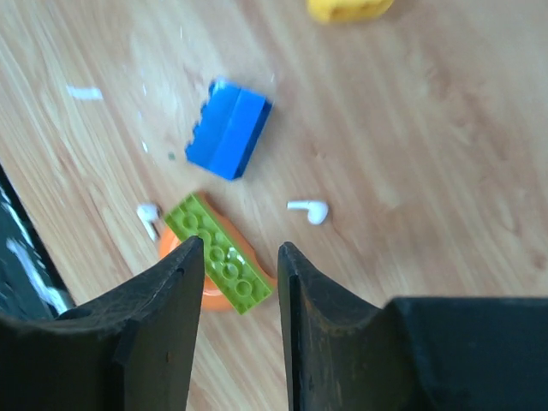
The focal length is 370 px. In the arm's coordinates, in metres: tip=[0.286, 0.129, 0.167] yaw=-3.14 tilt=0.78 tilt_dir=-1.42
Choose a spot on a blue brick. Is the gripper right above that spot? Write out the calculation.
Blue brick: pixel (235, 109)
Going straight down, the gripper lands at: (275, 205)
Offset right in the picture ≈ -0.024 m
Offset up in the picture ≈ 0.072 m
Picture right, in the arm's axes = (cos(yaw), sin(yaw)) = (cos(-3.14), sin(-3.14)) = (-1.000, -0.002)
Picture up, in the arm's axes = (-sin(yaw), cos(yaw)) = (0.002, -1.000)
Move = offset right × picture right + offset up × picture up = -0.024 × (-1.000, -0.002) + 0.072 × (0.002, -1.000) = (0.024, -0.072) m
Goal = tip + move = (0.286, 0.129) + (0.024, -0.072) = (0.310, 0.057) m
Distance to move = √(0.024² + (-0.072)²) = 0.076 m
Lined up (within 0.02 m)? 0.076 ≥ 0.02, so no
